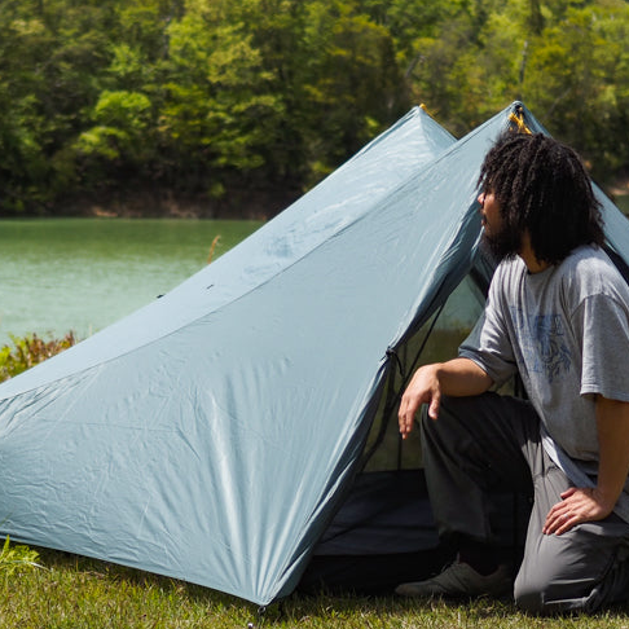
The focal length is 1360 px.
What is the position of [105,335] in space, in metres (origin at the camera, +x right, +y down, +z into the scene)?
(-0.88, 0.09, 5.76)

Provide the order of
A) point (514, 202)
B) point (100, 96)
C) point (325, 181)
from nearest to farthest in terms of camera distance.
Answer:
point (514, 202), point (325, 181), point (100, 96)

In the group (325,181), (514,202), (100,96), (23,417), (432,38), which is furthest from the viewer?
(432,38)

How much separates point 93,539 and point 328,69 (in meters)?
46.8

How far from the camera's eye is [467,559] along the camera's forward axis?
441 centimetres

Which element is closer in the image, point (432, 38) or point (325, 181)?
point (325, 181)

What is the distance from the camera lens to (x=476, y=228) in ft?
15.3

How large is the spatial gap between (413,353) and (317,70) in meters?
46.3

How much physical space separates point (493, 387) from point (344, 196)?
1.68 metres

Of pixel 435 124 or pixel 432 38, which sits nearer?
pixel 435 124

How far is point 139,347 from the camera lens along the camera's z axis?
504 centimetres

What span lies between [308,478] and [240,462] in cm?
27

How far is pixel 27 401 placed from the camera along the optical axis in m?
5.10

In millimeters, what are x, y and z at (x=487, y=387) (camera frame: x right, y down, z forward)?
(524, 219, 4166)

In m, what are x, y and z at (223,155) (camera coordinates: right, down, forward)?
(-3.27, -5.68, 48.45)

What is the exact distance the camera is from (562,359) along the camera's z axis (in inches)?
159

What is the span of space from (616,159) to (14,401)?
6030cm

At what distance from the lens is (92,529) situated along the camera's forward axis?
4640 mm

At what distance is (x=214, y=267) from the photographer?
18.8 ft

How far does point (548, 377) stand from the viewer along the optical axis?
13.3ft

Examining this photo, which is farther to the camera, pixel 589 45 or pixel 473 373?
pixel 589 45

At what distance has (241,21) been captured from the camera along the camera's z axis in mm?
49781
